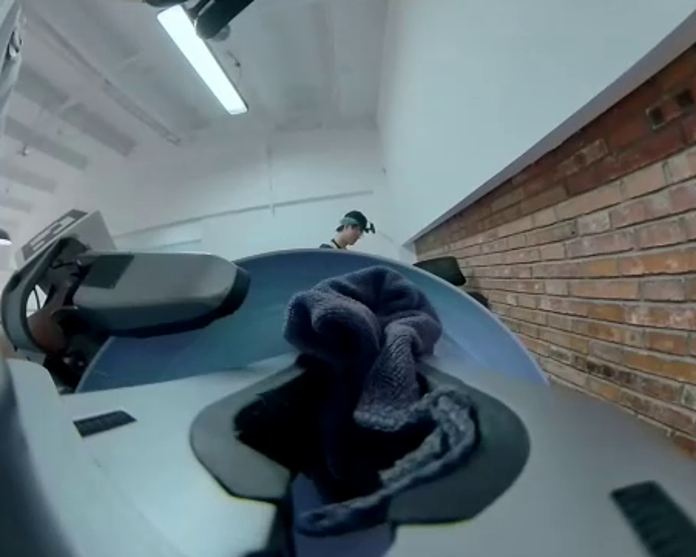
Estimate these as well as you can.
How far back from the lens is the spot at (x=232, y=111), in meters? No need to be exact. Roughly 1.9 meters.
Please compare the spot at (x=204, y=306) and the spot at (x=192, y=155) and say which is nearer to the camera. The spot at (x=204, y=306) is in front.
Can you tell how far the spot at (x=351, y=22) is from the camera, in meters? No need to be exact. Estimated at 1.3 meters.
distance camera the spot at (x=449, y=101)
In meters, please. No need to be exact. Maybe 0.8 meters.
